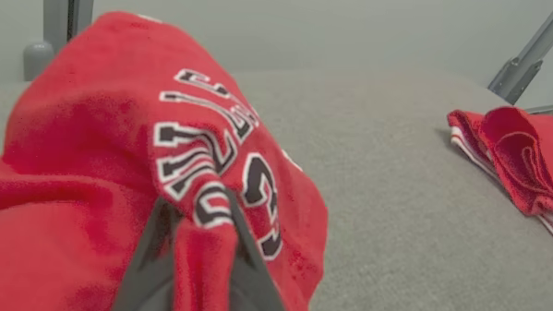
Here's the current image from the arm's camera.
What's the distance between pixel (436, 126) and pixel (529, 23) (inches)? Digits only.
33.8

I want to know how far pixel (346, 53) is from the camera. (Unit: inches) Digits only.
34.8

What's the range from the camera to pixel (436, 126) (inches)? Digits only.
17.2

What is the depth value of pixel (534, 182) (inches)? Digits only.
14.4

Tell me how far into the scene pixel (396, 302) sits, measured from the camera. (Unit: inches) Digits only.
9.8

